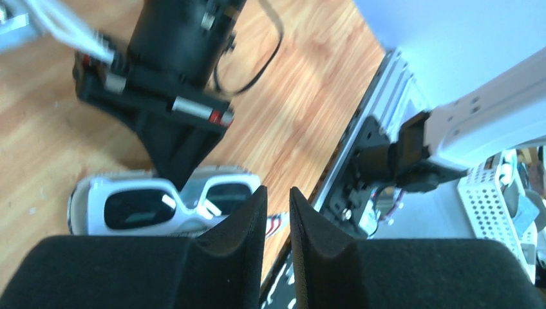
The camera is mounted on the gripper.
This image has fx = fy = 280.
From where this photo was taken, how far away is the surface at (253, 26)? Reply in plain English.
Answer:
It's 13.9 in away.
Could you estimate how far the surface at (51, 37) is from the camera? Reply in plain English.
Answer:
Its depth is about 8.7 in.
the surface at (501, 38) vs the surface at (279, 174), which is further away
Reply in plain English.
Answer:
My answer is the surface at (501, 38).
For the surface at (318, 145) and the surface at (247, 71), which is farther from the camera? Reply in plain English.
Answer:
The surface at (318, 145) is further away.
